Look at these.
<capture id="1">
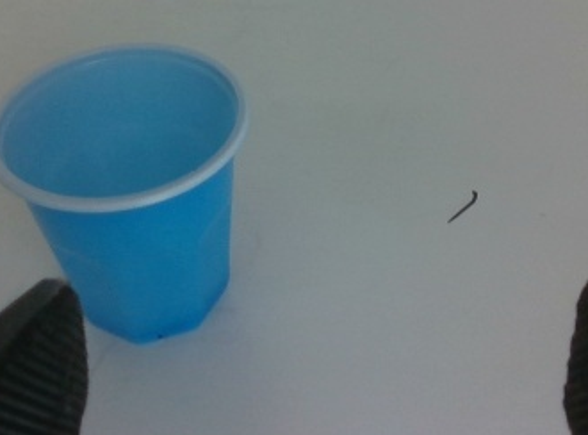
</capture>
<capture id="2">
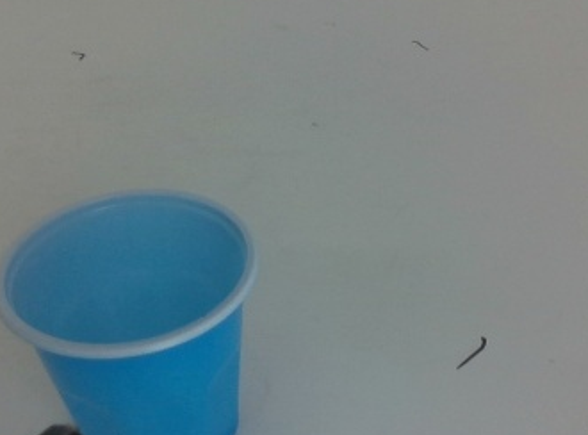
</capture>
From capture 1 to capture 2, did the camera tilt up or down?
up
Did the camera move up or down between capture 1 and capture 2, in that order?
up
